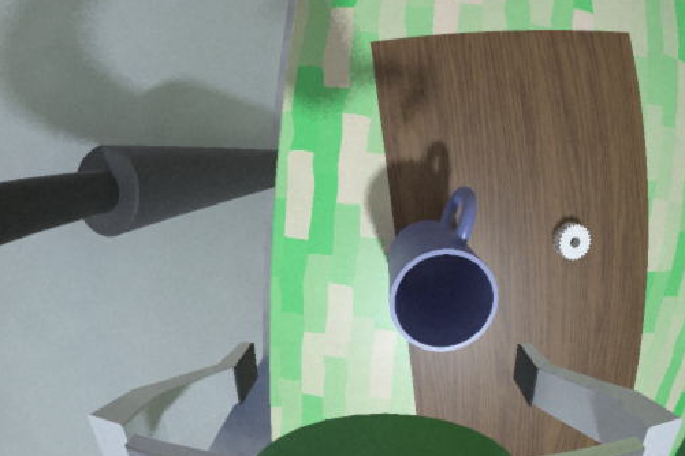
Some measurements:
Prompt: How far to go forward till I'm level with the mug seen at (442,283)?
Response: ~20 cm

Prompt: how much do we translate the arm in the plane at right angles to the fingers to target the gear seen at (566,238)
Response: right: 16 cm, then up: 1 cm

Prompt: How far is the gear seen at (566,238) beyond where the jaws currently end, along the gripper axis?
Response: ~19 cm

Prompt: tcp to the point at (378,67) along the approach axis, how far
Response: ~20 cm

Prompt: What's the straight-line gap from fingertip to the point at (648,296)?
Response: ~35 cm

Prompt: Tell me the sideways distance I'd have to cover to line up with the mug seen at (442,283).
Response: right: 5 cm

